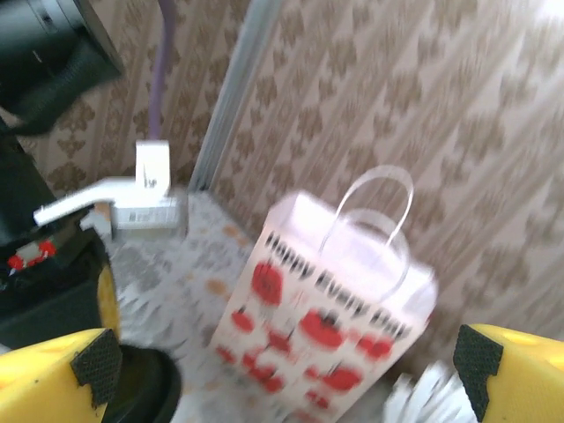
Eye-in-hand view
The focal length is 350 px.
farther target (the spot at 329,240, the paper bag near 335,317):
spot at 329,240
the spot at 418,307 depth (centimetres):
41.4
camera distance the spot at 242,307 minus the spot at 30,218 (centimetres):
27.6
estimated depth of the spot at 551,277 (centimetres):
46.7
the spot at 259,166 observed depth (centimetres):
80.7
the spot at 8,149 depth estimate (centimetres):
18.2
